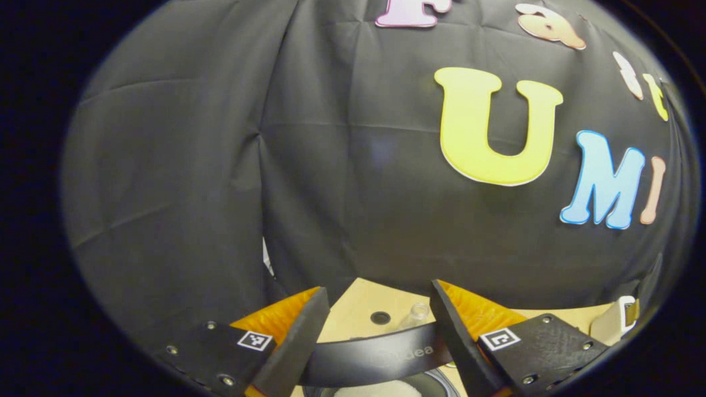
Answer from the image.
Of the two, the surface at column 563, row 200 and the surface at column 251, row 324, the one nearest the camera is the surface at column 251, row 324.
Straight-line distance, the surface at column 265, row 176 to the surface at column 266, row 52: 0.48 m.
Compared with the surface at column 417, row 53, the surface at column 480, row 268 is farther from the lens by 0.09 m.
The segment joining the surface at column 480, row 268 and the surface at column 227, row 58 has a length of 1.04 m.
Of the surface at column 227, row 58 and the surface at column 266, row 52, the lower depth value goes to the surface at column 227, row 58.
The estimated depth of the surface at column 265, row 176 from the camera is 0.65 m.
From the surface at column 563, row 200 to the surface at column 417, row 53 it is 0.60 m.
